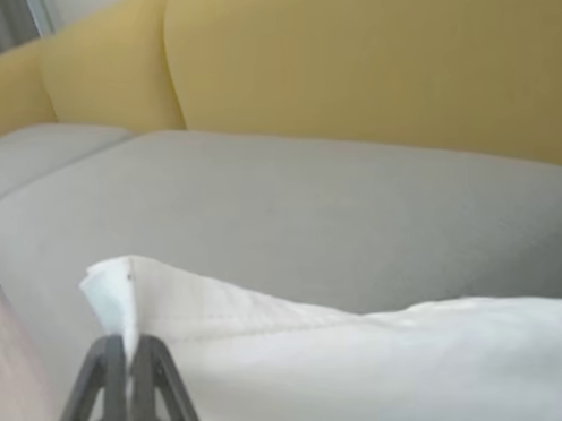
### What depth would a depth sensor at the camera report for the point at 337,259, in centimetres?
56.6 centimeters

### What depth would a depth sensor at the camera report for the point at 162,20, in centimetres?
144.4 centimeters

### What depth would a depth sensor at the camera report for the point at 239,114, in centimetres?
128.5 centimeters

